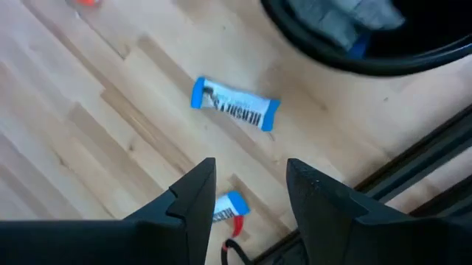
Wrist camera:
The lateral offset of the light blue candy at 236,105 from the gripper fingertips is 0.9 centimeters to the left.
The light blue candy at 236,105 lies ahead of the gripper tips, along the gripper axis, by 14.0 centimeters.
